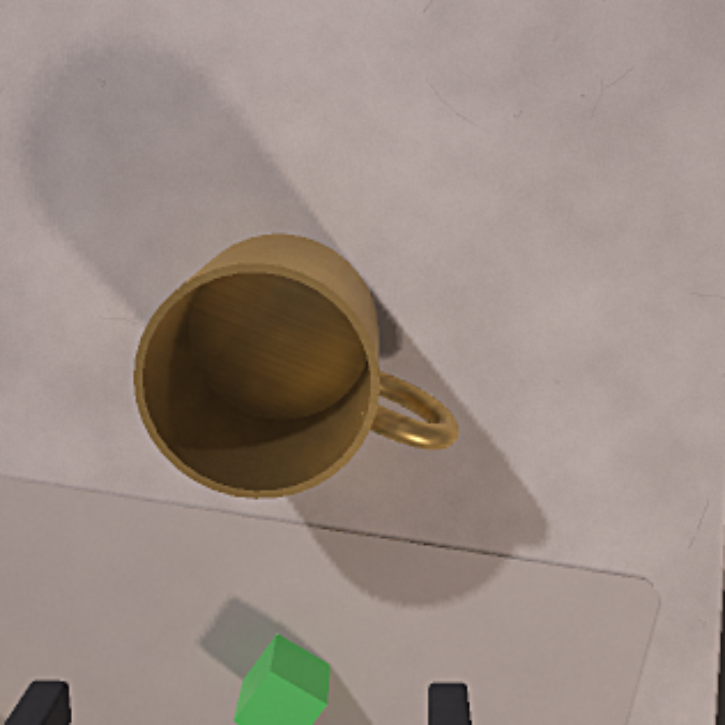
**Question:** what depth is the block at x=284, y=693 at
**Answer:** The depth is 397 millimeters.

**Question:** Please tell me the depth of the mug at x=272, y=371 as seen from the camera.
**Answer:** Close to 388 millimeters.

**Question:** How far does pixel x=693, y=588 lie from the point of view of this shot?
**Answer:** Approximately 416 millimeters.

